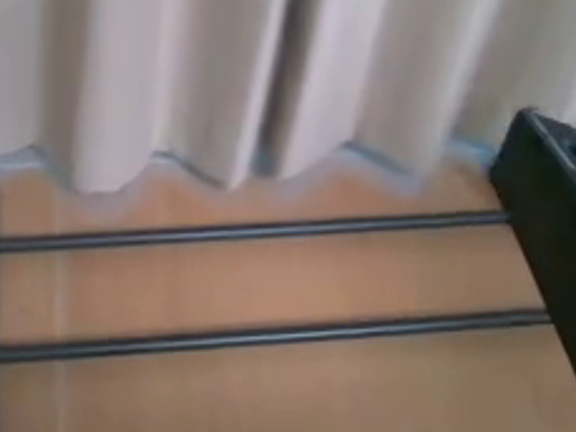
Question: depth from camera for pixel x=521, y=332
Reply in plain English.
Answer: Roughly 110.0 centimeters from the viewpoint.

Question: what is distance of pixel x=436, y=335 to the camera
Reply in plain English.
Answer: Pixel x=436, y=335 sits about 107.7 centimeters away.

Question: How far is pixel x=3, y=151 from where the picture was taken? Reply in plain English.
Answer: Roughly 110.1 centimeters.

